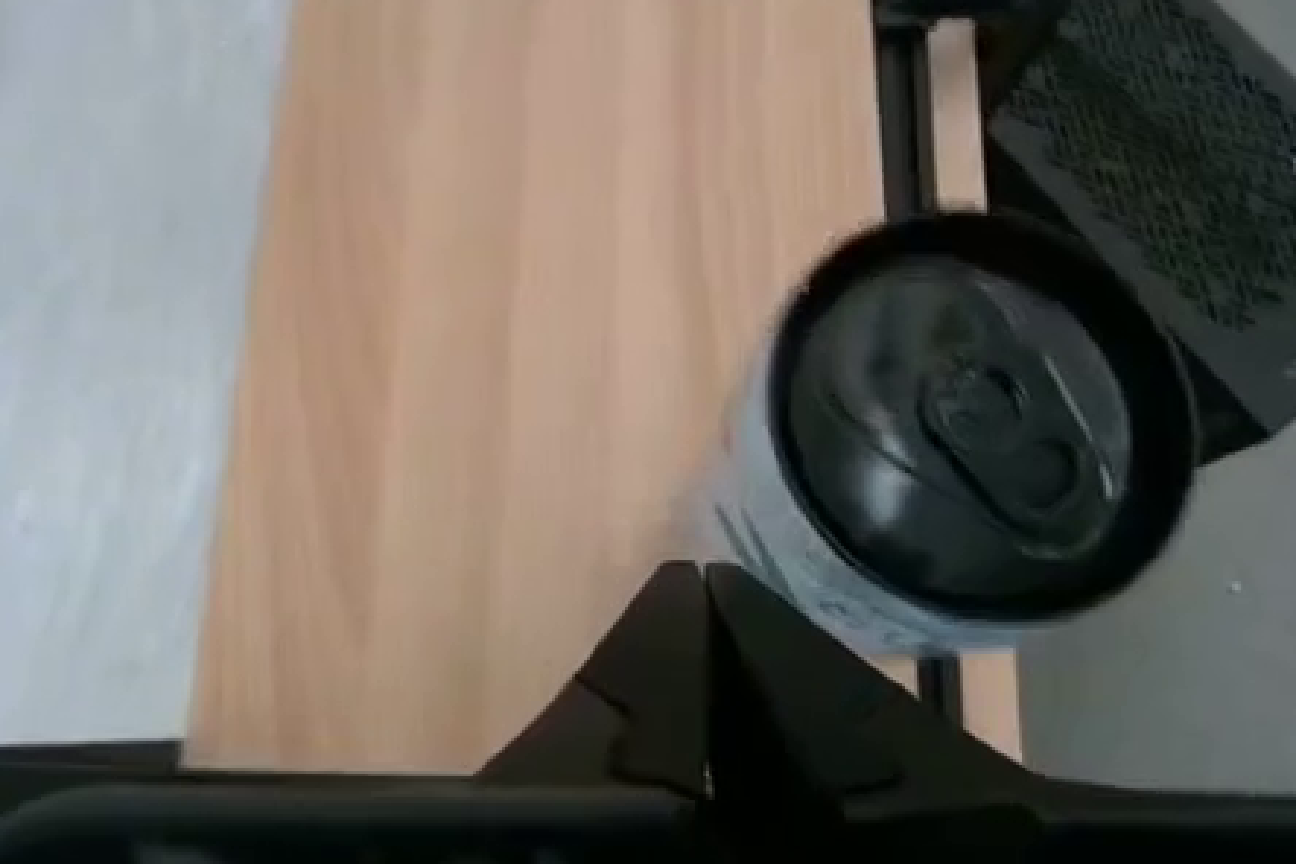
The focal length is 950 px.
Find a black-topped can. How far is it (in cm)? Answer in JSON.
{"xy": [947, 491], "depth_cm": 11.2}
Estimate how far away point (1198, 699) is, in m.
1.124
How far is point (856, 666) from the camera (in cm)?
7.7
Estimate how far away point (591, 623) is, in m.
0.259
